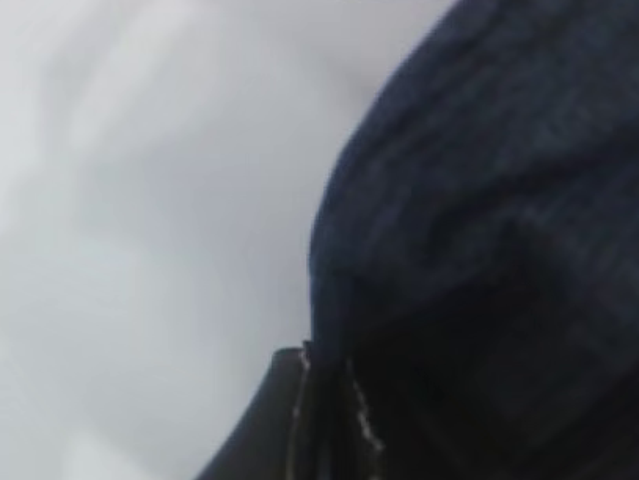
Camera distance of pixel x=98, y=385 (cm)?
It's about 21.7cm away.
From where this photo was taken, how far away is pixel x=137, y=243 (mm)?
Pixel x=137, y=243 sits about 242mm away.
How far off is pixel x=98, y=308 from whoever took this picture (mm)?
Its depth is about 230mm.
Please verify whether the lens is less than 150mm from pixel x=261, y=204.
No.
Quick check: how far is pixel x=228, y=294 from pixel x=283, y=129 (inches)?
Somewhere around 2.4in.
